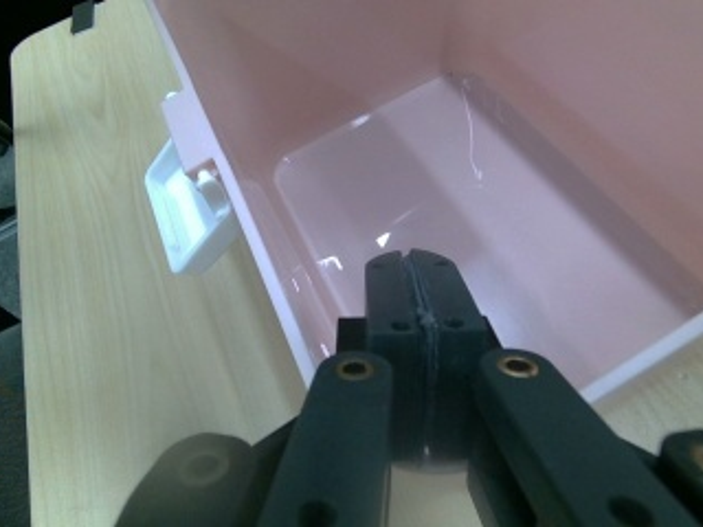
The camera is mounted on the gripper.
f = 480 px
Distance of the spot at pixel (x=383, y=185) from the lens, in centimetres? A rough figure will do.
Maybe 26 centimetres.
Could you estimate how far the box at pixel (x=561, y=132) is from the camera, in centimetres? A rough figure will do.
About 25 centimetres.
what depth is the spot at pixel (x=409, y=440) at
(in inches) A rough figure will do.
Looks like 3 inches.
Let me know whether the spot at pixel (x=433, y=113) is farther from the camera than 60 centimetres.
nope
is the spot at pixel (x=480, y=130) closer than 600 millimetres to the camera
yep
